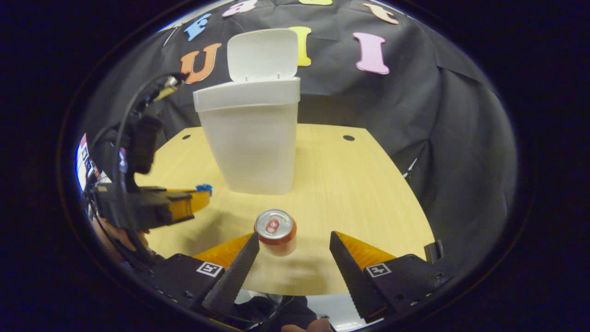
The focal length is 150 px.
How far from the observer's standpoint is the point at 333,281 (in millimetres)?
192

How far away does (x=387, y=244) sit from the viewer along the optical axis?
0.241 metres

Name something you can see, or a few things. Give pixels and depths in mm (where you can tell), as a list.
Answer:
- pop can (275, 229): 183 mm
- blue paper (203, 187)
- bin (251, 138): 254 mm
- desktop (351, 184): 397 mm

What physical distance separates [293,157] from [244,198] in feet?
0.575

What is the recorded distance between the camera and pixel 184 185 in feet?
1.218

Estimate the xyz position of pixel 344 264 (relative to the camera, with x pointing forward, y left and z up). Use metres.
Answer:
(0.092, -0.039, -0.085)

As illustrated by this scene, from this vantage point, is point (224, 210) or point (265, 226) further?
point (224, 210)

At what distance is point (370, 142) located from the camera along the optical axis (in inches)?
23.85

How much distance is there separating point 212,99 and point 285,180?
249 millimetres

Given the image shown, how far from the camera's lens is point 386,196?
0.352m

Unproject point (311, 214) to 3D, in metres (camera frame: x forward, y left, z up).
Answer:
(0.324, -0.034, -0.108)

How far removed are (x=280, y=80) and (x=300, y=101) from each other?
20.29 inches

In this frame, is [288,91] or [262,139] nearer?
[288,91]

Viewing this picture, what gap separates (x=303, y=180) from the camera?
0.411 metres

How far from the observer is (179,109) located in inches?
25.45

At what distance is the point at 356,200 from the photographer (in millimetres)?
351

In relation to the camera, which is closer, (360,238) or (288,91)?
(288,91)

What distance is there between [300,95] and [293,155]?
1.600 ft
